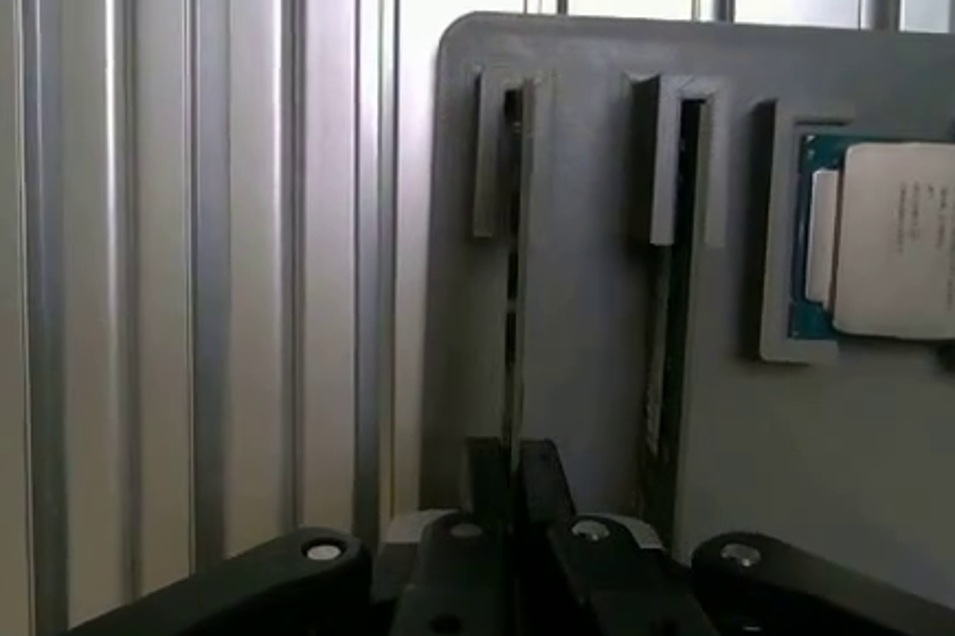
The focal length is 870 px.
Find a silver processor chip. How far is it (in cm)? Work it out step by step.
Pixel: (918, 213)
Opposite edges: (913, 143), (913, 338)
Span in pixels = 338 - 143 = 195 px
Actual span ≈ 4.2 cm
Distance from the camera = focal length × actual span / span in pixels = 870 × 4.2 / 195 = 18.7 cm
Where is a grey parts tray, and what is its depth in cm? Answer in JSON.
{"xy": [618, 180], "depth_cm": 19.8}
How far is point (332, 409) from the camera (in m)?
0.207
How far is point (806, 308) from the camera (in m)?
0.188
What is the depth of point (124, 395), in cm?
20.8
